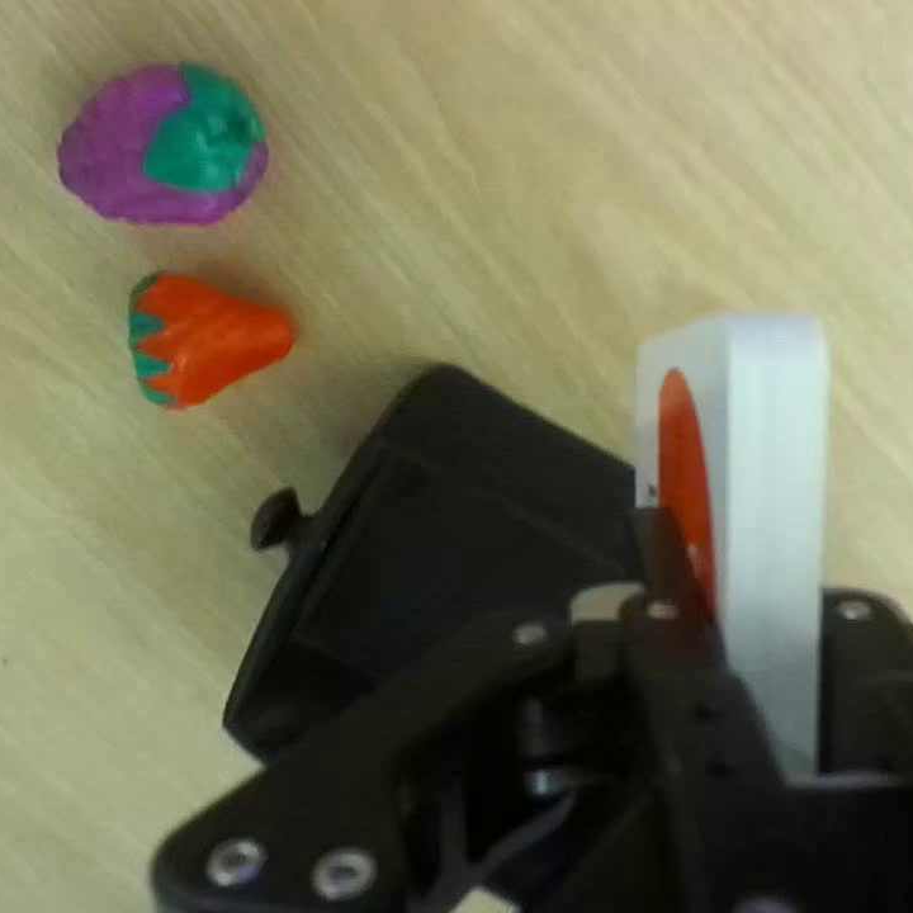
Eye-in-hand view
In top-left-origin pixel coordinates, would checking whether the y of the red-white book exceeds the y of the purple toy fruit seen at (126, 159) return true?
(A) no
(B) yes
(B) yes
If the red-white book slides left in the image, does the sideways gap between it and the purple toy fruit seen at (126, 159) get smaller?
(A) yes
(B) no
(A) yes
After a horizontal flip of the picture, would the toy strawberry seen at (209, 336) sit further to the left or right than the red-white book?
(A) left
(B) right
(B) right
